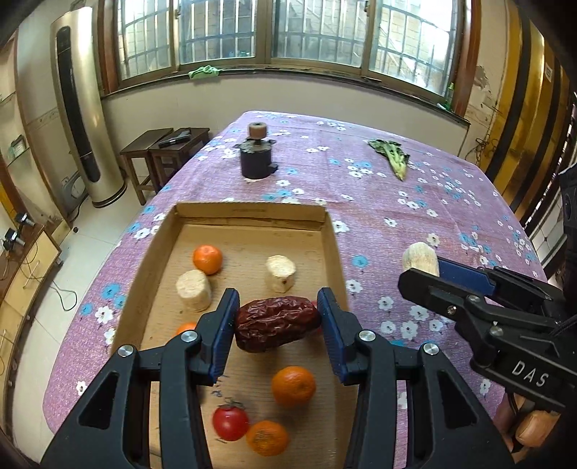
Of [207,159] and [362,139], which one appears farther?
[362,139]

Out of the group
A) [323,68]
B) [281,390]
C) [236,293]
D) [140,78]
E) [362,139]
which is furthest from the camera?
[140,78]

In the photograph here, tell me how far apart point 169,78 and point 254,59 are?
1.912ft

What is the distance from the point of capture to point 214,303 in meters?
0.217

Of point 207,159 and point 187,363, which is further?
point 207,159

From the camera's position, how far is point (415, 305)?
221mm

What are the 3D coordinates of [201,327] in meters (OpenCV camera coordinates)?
(-0.032, 0.038, 0.085)

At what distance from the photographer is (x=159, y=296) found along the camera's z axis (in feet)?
0.716

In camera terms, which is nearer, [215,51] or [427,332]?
[427,332]

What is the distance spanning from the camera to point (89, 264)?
1.077 metres

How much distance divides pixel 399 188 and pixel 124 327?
489mm

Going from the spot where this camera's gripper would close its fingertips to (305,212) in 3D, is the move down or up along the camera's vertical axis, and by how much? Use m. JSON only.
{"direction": "up", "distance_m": 0.065}

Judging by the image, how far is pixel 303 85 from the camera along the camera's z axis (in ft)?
3.488

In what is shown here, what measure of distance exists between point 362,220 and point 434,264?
0.207 meters

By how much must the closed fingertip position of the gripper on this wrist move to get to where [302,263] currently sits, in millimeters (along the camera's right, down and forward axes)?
(29, -4, 129)

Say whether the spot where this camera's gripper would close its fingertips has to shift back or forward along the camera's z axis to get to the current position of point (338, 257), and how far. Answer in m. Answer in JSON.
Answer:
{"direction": "forward", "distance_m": 0.097}

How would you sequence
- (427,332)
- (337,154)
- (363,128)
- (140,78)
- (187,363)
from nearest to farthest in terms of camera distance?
1. (187,363)
2. (427,332)
3. (337,154)
4. (363,128)
5. (140,78)

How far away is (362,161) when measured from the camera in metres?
0.456

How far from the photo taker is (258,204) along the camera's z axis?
0.901 ft

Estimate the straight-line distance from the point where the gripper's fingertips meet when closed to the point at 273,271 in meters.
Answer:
0.091

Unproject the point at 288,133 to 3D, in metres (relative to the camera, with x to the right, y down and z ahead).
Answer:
(0.030, -0.271, 0.539)

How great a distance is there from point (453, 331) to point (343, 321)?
228 mm

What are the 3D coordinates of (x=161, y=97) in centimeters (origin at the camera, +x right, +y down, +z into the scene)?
(-82.1, -98.1, 119.0)

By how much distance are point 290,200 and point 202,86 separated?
1.300 metres

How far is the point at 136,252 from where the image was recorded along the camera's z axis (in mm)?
247

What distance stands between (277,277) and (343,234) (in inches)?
4.91

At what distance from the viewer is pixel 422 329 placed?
19.9cm
